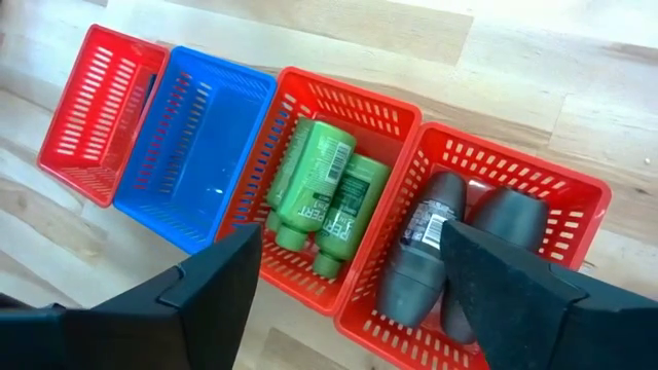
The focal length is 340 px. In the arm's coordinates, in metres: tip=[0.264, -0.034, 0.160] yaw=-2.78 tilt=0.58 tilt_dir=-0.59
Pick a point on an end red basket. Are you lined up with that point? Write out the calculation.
End red basket: at (87, 114)
Spot straight below the gripper: (411, 229)
Offset right in the picture ≈ -0.328 m
Offset up in the picture ≈ 0.116 m
Picture right, in the arm's axes = (cos(yaw), sin(yaw)) = (cos(-2.78), sin(-2.78)) = (-0.935, -0.354)
Picture up, in the arm's axes = (-sin(yaw), cos(yaw)) = (0.354, -0.935)
Move = offset right · picture right + offset up · picture up = -0.328 · (-0.935, -0.354) + 0.116 · (0.354, -0.935) = (0.348, 0.008) m
Goal = tip + move = (0.264, -0.034) + (0.348, 0.008) = (0.612, -0.026) m
Distance to move = √(0.348² + 0.008²) = 0.348 m
Lined up (within 0.02 m)? 0.348 ≥ 0.02, so no
